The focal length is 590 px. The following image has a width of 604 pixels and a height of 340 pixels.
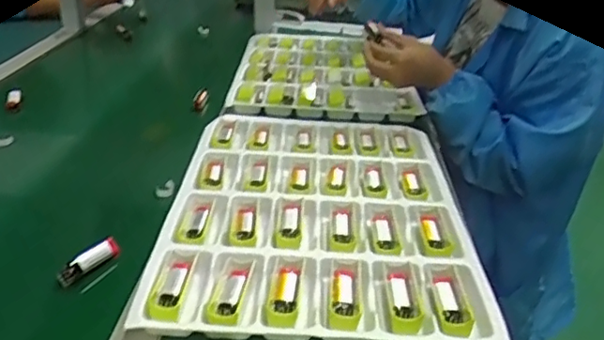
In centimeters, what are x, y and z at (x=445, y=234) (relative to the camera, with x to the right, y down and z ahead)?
(14.6, 6.5, 60.3)

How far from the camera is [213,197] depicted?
65.1 cm

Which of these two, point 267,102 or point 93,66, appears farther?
point 93,66

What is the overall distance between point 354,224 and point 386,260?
0.071 meters

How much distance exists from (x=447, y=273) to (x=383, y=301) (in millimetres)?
74

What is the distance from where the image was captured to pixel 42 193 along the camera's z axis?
2.663 ft

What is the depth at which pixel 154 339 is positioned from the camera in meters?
0.495

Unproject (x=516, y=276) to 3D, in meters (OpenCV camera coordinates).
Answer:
(0.388, 0.193, 1.075)

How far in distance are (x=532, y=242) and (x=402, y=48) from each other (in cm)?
43.1

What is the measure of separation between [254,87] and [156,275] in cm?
48.4

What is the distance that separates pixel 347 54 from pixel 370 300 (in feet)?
2.313

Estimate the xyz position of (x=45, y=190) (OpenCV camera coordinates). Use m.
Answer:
(-0.353, 0.028, 0.816)

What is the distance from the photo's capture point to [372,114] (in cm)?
91.9

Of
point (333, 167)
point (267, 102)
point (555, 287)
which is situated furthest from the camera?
point (555, 287)

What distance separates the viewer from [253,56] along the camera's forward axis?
1092 millimetres

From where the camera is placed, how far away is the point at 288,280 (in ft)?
1.764

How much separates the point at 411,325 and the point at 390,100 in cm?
51.3

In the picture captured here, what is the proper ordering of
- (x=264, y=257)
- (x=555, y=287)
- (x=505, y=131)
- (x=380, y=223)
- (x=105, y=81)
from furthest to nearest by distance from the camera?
(x=105, y=81) > (x=555, y=287) > (x=505, y=131) > (x=380, y=223) > (x=264, y=257)

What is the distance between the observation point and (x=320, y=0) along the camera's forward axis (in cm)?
97.3

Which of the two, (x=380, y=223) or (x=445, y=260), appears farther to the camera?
(x=380, y=223)

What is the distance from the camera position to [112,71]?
4.262 feet

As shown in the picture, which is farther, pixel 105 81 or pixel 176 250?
pixel 105 81

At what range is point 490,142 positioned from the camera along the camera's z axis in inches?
33.88
